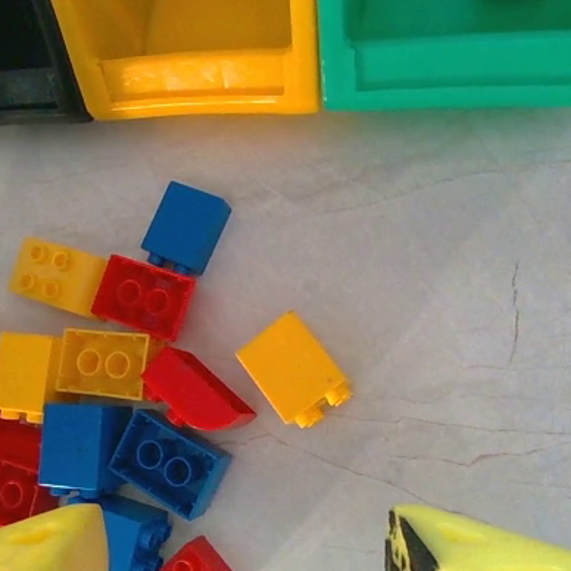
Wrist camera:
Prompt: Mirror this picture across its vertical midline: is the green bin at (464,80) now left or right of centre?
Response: Left.

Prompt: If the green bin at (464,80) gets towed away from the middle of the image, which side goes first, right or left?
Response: Right.

